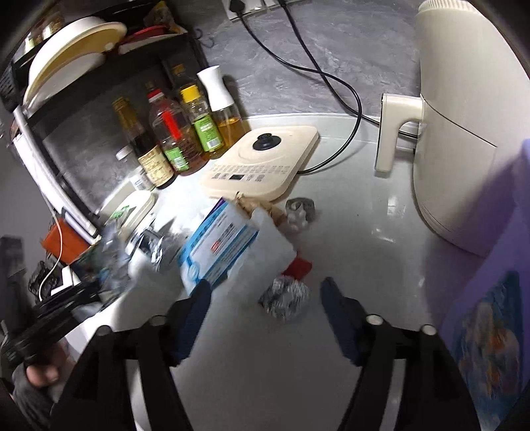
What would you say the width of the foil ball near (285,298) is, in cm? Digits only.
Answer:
3.4
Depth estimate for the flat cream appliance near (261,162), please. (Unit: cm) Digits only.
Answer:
32.6
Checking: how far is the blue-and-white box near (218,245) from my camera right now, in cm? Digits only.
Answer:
20.0
